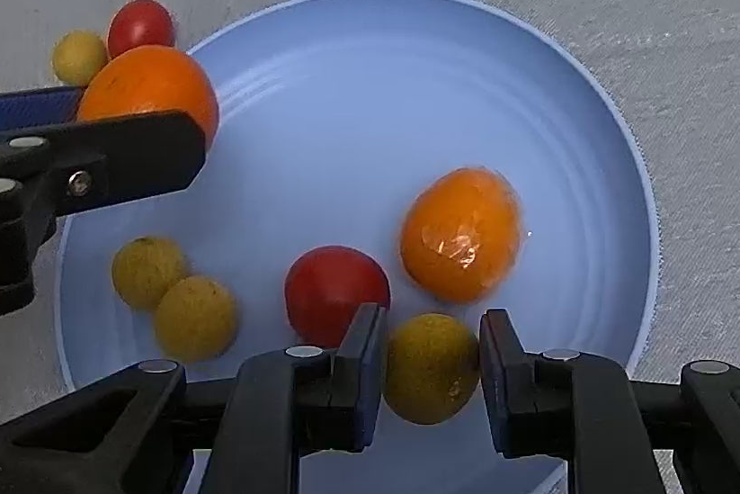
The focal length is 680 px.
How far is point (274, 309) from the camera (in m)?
0.22
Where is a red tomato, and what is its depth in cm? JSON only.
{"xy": [335, 294], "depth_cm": 19.4}
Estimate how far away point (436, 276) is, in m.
0.19
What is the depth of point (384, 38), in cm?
25.3
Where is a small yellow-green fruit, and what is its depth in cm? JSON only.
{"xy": [430, 369], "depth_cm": 13.3}
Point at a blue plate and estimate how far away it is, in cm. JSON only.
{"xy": [585, 139], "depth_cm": 21.7}
